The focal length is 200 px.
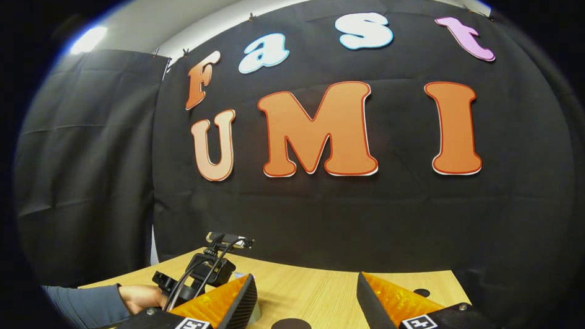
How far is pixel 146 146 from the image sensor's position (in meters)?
0.823

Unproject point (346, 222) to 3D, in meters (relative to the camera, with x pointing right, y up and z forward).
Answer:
(0.154, -0.185, 0.525)

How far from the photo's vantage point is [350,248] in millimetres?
525

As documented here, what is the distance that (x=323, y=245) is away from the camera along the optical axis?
56.3 cm

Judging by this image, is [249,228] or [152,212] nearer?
[249,228]

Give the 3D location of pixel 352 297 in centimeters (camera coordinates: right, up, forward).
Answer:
(15.6, -38.9, 38.8)

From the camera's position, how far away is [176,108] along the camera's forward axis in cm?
87.0

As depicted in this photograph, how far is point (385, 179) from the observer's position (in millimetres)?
467

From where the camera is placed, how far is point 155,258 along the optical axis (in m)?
0.783

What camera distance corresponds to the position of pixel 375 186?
48.1 centimetres

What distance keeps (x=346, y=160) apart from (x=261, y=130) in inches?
11.66

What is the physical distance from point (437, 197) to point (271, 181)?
0.493 metres

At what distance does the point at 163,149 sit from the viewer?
852 mm

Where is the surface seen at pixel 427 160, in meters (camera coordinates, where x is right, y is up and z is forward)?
(0.333, 0.023, 0.413)

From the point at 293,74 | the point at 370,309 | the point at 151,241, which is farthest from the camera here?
the point at 151,241

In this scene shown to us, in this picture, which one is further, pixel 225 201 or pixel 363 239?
pixel 225 201

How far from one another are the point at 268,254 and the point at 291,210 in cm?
23.6

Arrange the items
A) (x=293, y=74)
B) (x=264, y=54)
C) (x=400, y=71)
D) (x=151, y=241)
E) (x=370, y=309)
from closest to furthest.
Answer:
(x=370, y=309)
(x=400, y=71)
(x=293, y=74)
(x=264, y=54)
(x=151, y=241)

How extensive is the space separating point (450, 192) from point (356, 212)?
0.892 ft

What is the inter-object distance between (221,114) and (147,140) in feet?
1.624

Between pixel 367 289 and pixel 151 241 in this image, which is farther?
pixel 151 241

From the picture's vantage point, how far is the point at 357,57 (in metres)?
0.487

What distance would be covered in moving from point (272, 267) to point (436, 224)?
562 mm
